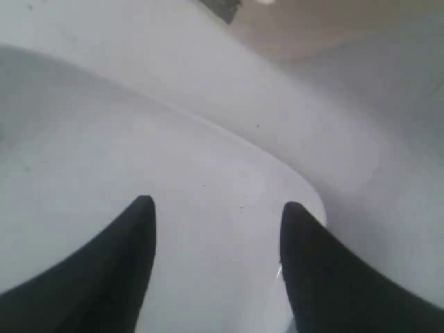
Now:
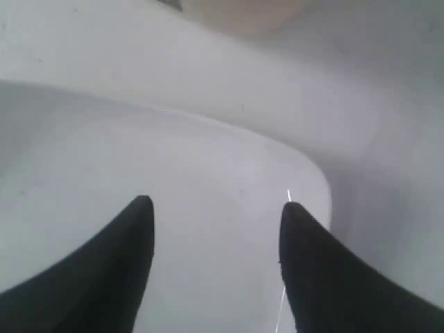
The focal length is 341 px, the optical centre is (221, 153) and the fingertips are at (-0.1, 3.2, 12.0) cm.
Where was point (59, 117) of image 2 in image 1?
[83, 99]
